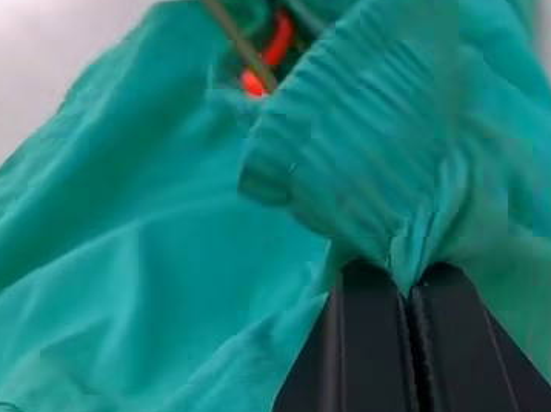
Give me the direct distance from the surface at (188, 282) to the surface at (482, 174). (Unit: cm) Around 10.8 centimeters
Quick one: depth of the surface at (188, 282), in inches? Around 7.0 inches
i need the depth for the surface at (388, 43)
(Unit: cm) Around 9.3 centimeters
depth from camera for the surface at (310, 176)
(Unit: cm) Around 8.5 centimeters
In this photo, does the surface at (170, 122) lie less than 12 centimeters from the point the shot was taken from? No
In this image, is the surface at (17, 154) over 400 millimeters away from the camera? No
